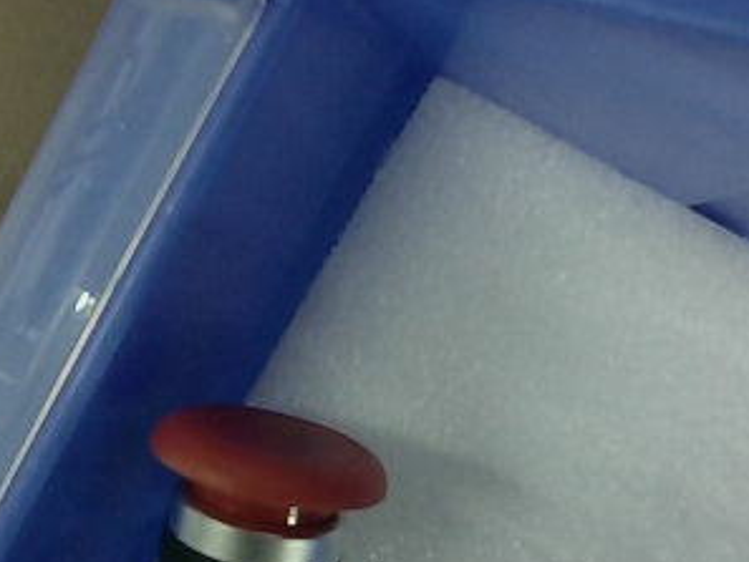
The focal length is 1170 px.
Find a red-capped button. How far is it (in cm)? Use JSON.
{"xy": [268, 472], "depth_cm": 17.3}
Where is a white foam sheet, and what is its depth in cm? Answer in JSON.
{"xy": [694, 505], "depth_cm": 20.9}
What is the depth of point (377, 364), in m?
0.213
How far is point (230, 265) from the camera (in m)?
0.194
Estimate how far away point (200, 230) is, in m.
0.183
